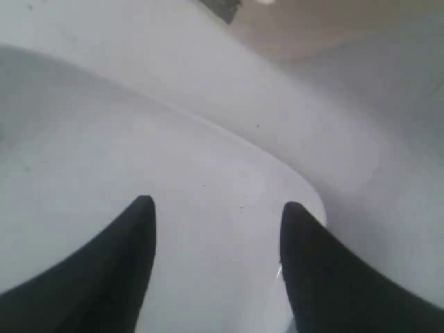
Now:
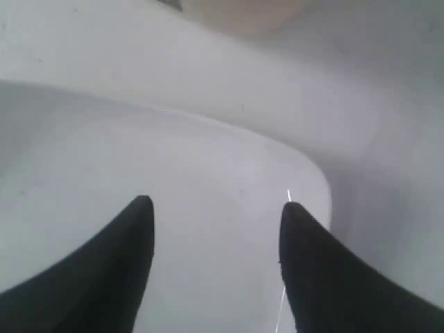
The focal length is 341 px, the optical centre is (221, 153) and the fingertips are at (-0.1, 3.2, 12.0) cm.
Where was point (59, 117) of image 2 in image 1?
[83, 99]
